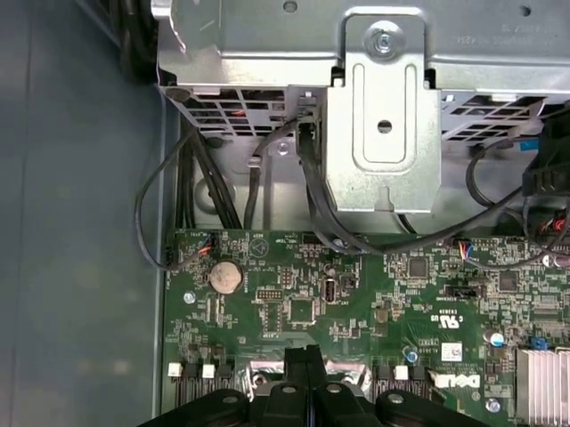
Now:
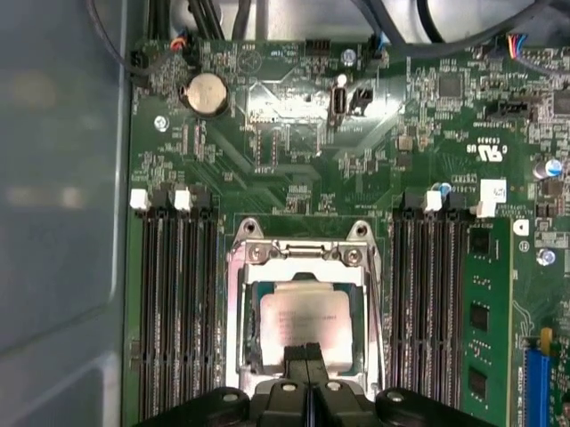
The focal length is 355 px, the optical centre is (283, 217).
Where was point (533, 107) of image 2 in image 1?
[483, 285]
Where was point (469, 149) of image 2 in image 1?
[433, 319]
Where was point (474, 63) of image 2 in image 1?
[437, 249]
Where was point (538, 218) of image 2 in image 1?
[487, 374]
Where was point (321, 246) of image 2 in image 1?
hidden
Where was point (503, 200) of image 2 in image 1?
[459, 359]
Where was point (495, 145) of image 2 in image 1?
[453, 315]
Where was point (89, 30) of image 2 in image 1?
[139, 254]
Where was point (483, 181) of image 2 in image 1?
[443, 344]
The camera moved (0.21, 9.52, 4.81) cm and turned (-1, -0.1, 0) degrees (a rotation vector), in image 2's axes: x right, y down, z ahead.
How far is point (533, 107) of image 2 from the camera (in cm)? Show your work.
Match in image 1: (483, 285)
Lens distortion: small
With the camera's turn undone = (483, 285) rotated by (1, 0.1, 0) degrees = (483, 279)
Disparity in y = 279 - 107 = 172 px
Pixels from centre = 279 - 217 = 62 px
Depth = (focal length * move down - pixels from centre * move ahead) / disparity = (355 * 9.52 - 62 * 4.81) / 172 = (3379.6 - 298.22) / 172 = 3081.38 / 172 = 17.9 cm
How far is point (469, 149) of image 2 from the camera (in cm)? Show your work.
Match in image 1: (433, 319)
Lens distortion: small
With the camera's turn undone = (433, 319) rotated by (1, 0.1, 0) degrees = (433, 312)
Disparity in y = 312 - 149 = 163 px
Pixels from centre = 312 - 217 = 95 px
Depth = (focal length * move down - pixels from centre * move ahead) / disparity = (355 * 9.52 - 95 * 4.81) / 163 = (3379.6 - 456.95) / 163 = 2922.65 / 163 = 17.9 cm
